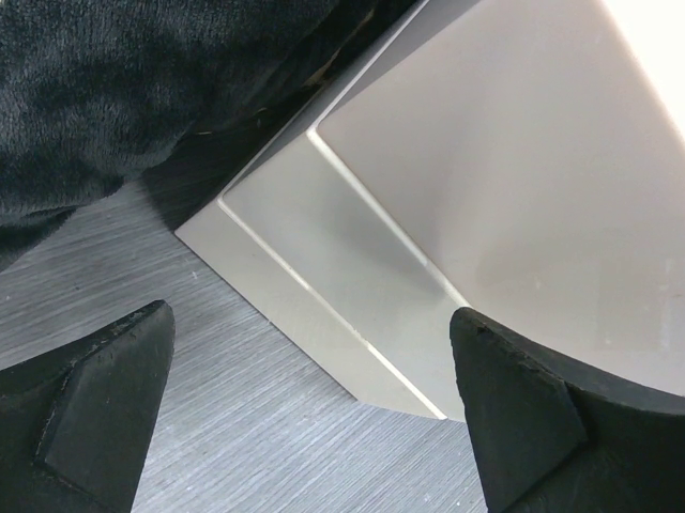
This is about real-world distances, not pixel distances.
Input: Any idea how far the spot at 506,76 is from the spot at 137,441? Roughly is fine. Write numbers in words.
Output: twelve centimetres
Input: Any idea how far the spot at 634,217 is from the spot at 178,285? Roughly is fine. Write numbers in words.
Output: twenty-three centimetres
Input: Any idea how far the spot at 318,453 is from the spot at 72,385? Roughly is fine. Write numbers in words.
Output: twenty-four centimetres
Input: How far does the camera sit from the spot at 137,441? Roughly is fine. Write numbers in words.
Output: twelve centimetres
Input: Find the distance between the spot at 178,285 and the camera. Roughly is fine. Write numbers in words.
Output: twenty-six centimetres
